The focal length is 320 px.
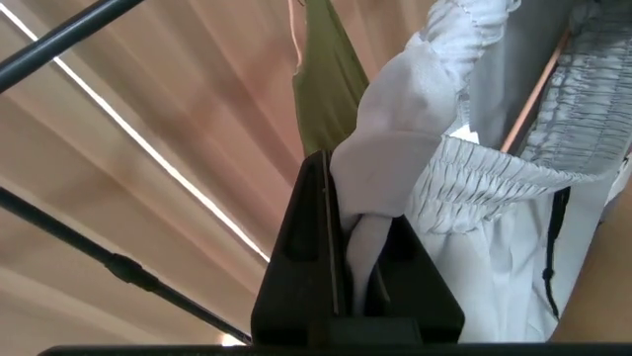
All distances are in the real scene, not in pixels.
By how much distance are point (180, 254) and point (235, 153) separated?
31.4 cm

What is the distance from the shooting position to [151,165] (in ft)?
2.19

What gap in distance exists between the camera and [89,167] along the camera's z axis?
0.61 m

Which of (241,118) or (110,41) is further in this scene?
(241,118)

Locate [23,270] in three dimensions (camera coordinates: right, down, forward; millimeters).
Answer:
(-618, 197, 675)

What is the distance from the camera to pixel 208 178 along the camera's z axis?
74.7 cm

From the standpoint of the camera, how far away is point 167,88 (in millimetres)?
607

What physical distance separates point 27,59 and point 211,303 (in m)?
0.79

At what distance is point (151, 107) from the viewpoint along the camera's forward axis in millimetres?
611

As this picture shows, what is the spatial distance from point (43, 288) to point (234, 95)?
61.3 centimetres

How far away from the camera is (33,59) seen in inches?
16.00

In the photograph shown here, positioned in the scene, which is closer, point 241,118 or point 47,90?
point 47,90

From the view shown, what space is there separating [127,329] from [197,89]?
71.8 cm

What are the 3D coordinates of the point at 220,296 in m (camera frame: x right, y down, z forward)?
(-0.288, 0.364, 0.987)

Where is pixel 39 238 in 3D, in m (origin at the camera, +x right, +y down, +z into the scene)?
(-0.563, 0.125, 0.650)

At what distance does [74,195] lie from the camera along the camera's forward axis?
635mm

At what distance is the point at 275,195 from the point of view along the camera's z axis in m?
0.87

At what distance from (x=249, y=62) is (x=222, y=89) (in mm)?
78

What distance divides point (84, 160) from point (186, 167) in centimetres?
18.6

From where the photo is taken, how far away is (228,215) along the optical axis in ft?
2.73

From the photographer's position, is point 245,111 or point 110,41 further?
point 245,111
